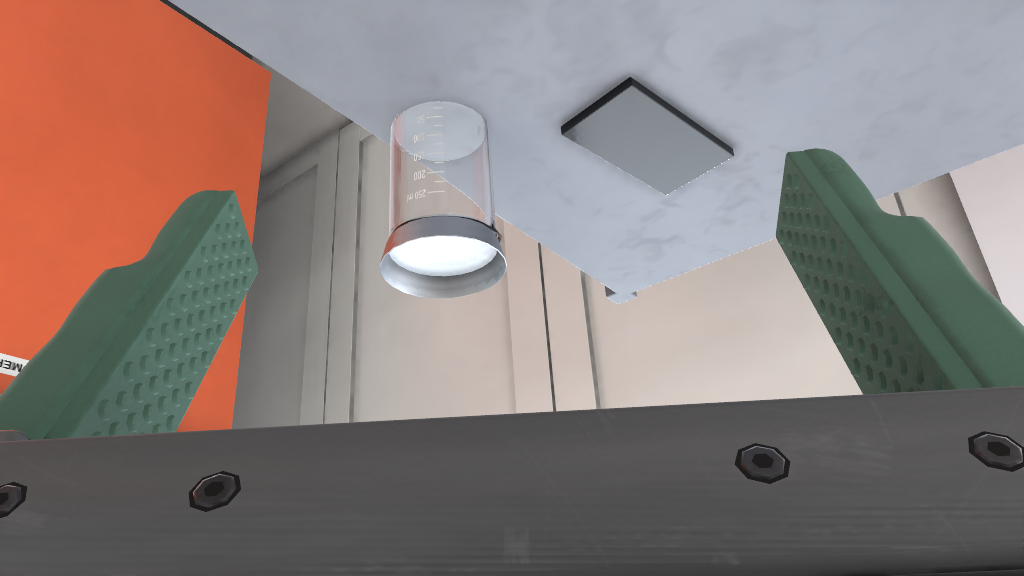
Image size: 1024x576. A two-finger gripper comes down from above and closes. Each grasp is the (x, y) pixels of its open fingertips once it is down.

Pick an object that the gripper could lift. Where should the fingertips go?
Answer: [[604, 167], [698, 106]]

